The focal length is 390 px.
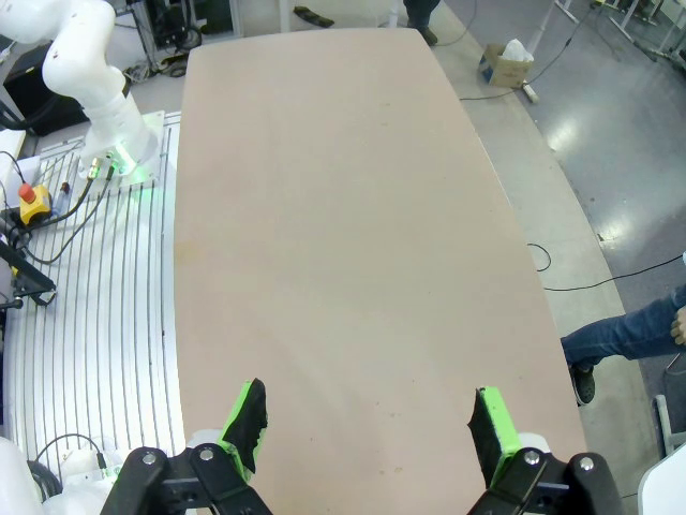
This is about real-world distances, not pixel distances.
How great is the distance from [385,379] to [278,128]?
0.505 meters

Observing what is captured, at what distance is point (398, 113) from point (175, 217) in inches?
18.95

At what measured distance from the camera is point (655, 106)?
7.872 ft

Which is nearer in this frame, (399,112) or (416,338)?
(416,338)

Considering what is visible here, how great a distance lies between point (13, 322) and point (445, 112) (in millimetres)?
1090

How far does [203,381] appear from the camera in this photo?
51.2cm

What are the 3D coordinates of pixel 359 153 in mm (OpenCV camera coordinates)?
(29, -219, 687)

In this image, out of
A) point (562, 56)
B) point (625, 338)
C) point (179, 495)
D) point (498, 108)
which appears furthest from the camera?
point (562, 56)

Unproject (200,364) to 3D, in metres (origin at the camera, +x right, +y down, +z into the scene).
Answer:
(-0.209, 0.134, 0.522)

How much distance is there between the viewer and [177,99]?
6.382 ft

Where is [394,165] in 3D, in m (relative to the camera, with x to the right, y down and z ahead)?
(0.093, -0.195, 0.681)

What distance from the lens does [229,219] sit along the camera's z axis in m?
0.620

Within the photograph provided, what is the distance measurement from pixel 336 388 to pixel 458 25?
9.954ft

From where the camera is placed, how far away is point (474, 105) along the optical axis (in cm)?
207.6

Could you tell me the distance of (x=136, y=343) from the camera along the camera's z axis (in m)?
0.662

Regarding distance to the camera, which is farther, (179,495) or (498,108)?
(498,108)

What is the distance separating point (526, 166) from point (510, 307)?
1642mm

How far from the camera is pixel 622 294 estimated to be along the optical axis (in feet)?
5.297

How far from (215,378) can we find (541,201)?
1859mm

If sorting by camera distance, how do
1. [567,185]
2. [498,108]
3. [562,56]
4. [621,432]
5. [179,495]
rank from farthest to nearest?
[562,56], [498,108], [567,185], [621,432], [179,495]

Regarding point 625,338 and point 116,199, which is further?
point 625,338

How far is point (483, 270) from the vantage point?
0.604 metres

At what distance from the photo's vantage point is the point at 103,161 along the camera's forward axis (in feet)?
2.463
